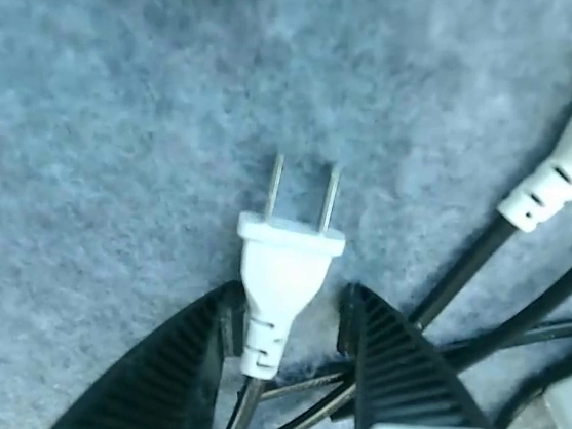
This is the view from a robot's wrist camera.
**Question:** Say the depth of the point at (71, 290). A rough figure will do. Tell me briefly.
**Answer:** The distance from the camera to the point at (71, 290) is 0.12 m.

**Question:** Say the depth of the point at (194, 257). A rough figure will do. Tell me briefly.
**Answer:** The distance from the camera to the point at (194, 257) is 0.11 m.

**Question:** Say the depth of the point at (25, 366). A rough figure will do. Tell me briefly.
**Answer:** The distance from the camera to the point at (25, 366) is 0.13 m.

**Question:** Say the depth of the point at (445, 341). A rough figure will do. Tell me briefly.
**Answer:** The distance from the camera to the point at (445, 341) is 0.12 m.

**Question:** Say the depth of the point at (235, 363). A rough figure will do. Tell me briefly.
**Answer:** The distance from the camera to the point at (235, 363) is 0.13 m.

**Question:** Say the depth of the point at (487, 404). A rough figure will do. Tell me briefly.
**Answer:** The distance from the camera to the point at (487, 404) is 0.13 m.

